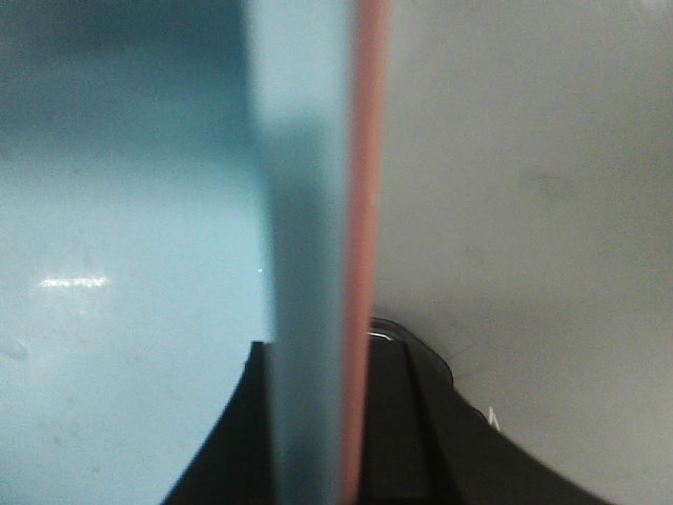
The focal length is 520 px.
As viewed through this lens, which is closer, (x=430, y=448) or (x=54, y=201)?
(x=430, y=448)

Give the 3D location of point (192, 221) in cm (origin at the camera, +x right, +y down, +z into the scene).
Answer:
(-4.7, -0.5, 17.0)

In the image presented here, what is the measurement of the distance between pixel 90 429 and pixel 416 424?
0.505 feet

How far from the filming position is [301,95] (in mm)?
88

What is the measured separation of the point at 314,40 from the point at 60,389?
176 mm

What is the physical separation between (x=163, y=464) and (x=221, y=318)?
0.065 m

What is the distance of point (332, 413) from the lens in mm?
85

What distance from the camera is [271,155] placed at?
16.5 centimetres

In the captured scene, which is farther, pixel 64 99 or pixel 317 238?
pixel 64 99

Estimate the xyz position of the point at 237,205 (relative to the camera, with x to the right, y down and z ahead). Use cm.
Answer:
(-3.2, -1.0, 16.9)

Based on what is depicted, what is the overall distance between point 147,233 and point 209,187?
0.089 ft

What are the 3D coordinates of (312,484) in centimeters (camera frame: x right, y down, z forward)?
(-0.4, 3.8, 8.0)

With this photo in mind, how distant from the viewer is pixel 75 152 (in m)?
0.169

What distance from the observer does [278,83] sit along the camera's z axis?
126mm

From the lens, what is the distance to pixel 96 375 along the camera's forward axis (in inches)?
7.37

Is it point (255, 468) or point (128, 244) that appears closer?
point (255, 468)

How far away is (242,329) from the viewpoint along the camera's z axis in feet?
0.585

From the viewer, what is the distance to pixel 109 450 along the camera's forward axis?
0.194 m

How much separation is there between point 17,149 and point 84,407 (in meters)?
0.094

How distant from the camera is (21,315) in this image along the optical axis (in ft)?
0.615

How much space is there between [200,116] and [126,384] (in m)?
0.099
